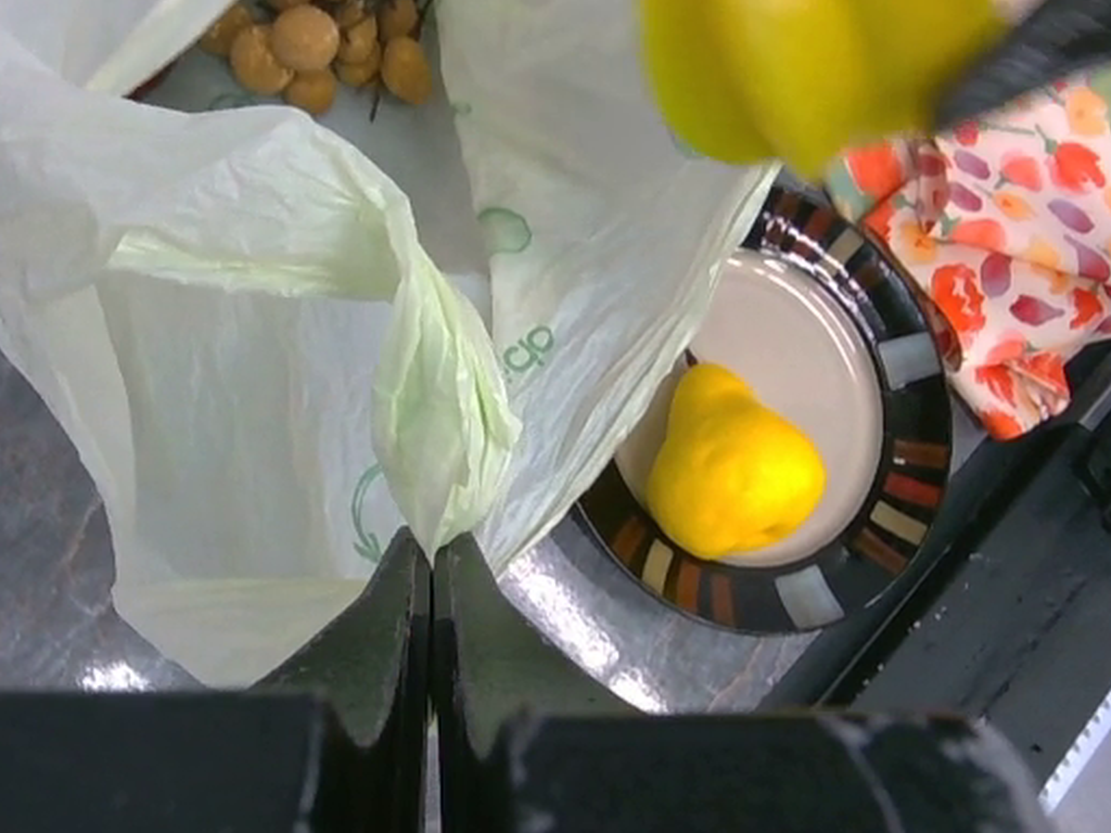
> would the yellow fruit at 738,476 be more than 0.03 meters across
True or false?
True.
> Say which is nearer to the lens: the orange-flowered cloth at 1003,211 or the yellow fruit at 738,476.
yellow fruit
